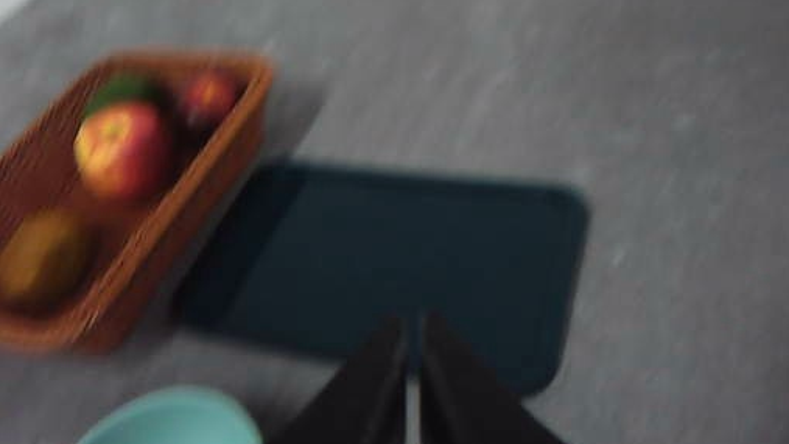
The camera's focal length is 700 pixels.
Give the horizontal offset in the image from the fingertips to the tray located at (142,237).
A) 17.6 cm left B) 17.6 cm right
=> A
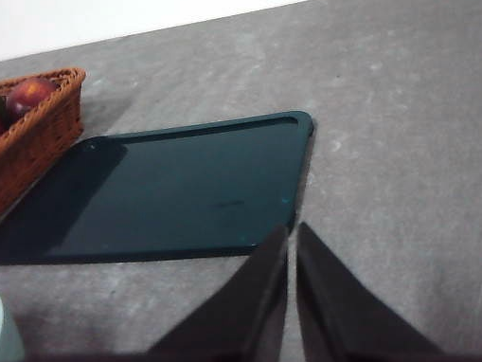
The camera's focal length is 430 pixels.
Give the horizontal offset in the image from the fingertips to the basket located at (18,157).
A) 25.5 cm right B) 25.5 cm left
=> B
